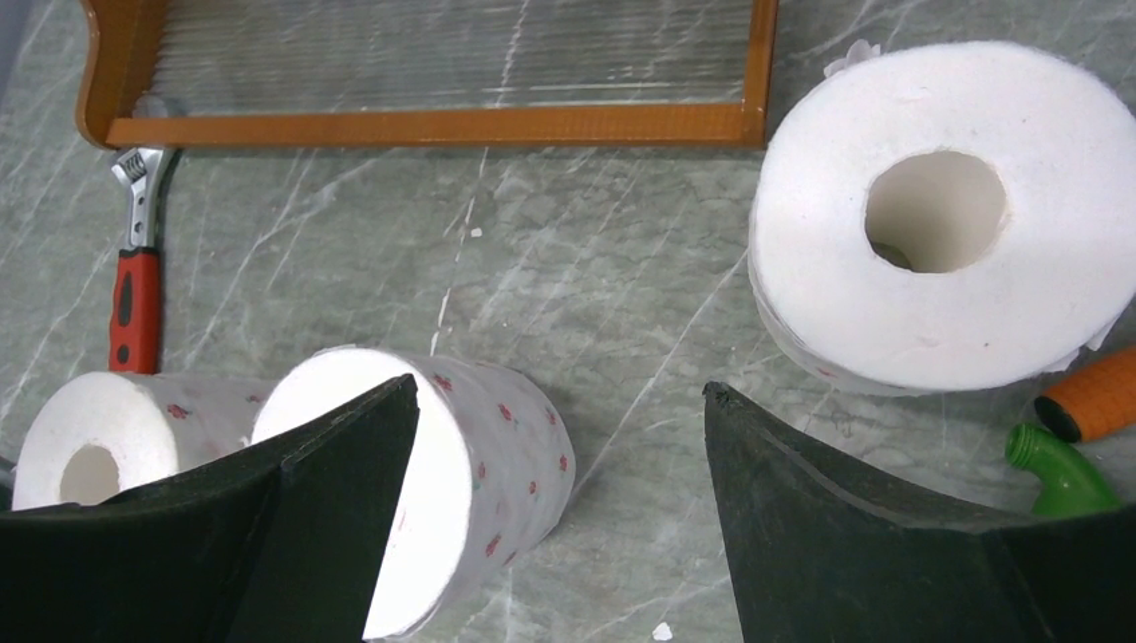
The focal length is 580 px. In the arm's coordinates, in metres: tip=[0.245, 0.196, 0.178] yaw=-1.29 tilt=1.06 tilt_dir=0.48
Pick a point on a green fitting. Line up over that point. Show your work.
Green fitting: pixel (1079, 494)
Where the gripper would land: (677, 402)
Offset right in the picture ≈ 0.164 m
Offset up in the picture ≈ -0.038 m
Picture right, in the arm's axes = (cos(yaw), sin(yaw)) = (cos(-1.29), sin(-1.29)) = (0.277, -0.961)
Picture up, in the arm's axes = (-sin(yaw), cos(yaw)) = (0.961, 0.277)
Move = offset right × picture right + offset up × picture up = 0.164 × (0.277, -0.961) + (-0.038) × (0.961, 0.277) = (0.009, -0.168) m
Goal = tip + move = (0.245, 0.196) + (0.009, -0.168) = (0.254, 0.028) m
Distance to move = √(0.009² + (-0.168)²) = 0.168 m
Already lined up (within 0.02 m)? 0.168 ≥ 0.02, so no
